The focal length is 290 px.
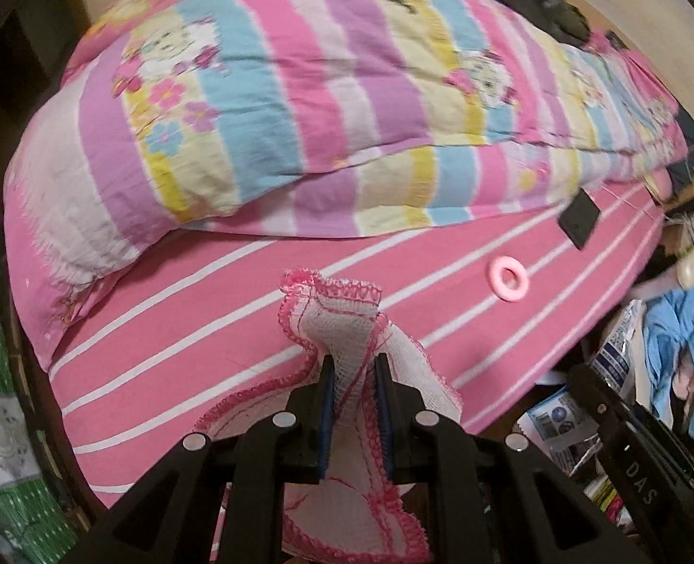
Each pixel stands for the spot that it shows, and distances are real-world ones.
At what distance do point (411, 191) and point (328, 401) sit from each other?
1.050ft

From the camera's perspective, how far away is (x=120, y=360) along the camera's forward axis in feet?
0.916

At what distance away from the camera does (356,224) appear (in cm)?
36.3

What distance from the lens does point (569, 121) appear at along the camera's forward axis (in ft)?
1.177

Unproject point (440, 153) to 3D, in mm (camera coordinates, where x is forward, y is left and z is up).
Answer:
(337, -119, 165)

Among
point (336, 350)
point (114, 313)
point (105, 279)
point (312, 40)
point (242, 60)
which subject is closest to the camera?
point (336, 350)

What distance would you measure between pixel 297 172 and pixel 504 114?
0.316 meters

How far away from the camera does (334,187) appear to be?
12.68 inches

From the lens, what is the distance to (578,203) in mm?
446

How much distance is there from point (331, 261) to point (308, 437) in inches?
11.42

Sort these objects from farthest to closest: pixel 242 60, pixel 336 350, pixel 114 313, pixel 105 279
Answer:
pixel 114 313
pixel 105 279
pixel 242 60
pixel 336 350

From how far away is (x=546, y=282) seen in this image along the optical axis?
385 mm

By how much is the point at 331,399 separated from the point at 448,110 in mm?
376

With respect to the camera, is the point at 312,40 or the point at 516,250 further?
the point at 516,250

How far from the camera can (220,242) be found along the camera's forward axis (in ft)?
1.107

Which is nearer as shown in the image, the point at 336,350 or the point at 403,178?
the point at 336,350

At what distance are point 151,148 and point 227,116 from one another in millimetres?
76

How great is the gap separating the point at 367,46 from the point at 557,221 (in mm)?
430

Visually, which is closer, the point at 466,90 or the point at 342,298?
the point at 342,298

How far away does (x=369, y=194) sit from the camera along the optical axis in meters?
0.343

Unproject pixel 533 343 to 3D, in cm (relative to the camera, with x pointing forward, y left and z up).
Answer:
(35.7, -27.1, -8.8)

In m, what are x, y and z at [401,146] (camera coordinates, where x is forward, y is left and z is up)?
(0.324, -0.065, 0.163)

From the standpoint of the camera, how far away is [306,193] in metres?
0.316
